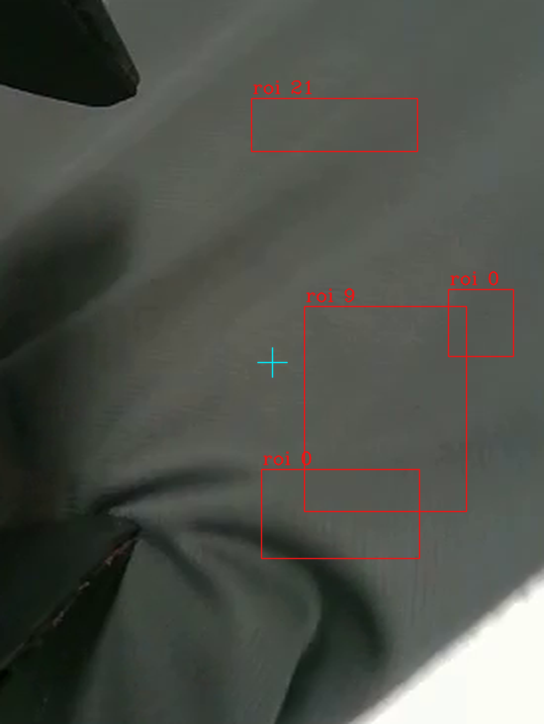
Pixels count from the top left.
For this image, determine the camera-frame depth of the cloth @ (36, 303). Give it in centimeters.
Depth: 16.3 cm.
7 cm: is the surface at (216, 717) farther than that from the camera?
Yes
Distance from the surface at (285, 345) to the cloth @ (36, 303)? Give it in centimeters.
About 5.6 cm.
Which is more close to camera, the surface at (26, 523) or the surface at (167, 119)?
That's the surface at (26, 523).
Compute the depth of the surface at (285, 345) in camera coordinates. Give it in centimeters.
That's 14.8 cm.
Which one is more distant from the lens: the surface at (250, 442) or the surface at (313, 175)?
the surface at (313, 175)
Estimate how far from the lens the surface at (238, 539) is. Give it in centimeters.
The surface at (238, 539) sits about 13.3 cm away.
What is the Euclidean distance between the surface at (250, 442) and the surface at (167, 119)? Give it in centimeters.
Roughly 8.5 cm.
